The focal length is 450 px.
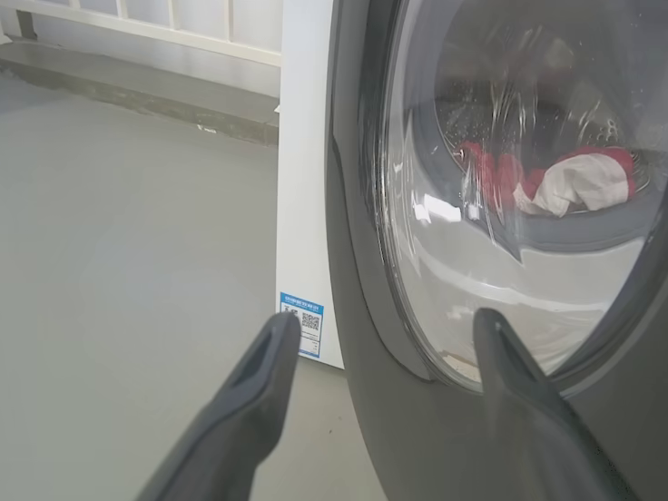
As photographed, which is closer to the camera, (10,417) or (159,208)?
(10,417)

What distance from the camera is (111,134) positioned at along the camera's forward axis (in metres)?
1.141

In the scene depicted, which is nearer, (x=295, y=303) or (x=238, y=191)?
(x=295, y=303)

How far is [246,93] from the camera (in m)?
1.293

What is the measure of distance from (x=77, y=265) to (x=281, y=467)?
48.3 centimetres

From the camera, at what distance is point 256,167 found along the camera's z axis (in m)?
1.116

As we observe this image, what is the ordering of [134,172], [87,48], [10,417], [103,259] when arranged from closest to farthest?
[10,417], [103,259], [134,172], [87,48]

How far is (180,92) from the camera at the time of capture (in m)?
1.231

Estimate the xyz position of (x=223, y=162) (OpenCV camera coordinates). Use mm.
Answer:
(-260, -208, 1110)

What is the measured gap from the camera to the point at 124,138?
1.138 metres

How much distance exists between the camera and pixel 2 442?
0.512 metres

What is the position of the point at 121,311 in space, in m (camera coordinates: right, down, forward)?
(-0.315, 0.093, 0.690)

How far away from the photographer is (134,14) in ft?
4.007

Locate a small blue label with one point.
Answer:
[303,322]

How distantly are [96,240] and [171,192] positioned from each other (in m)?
0.200

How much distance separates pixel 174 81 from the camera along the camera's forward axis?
128.5cm

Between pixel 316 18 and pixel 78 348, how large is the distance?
0.524 metres

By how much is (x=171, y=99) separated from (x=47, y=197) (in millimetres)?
442
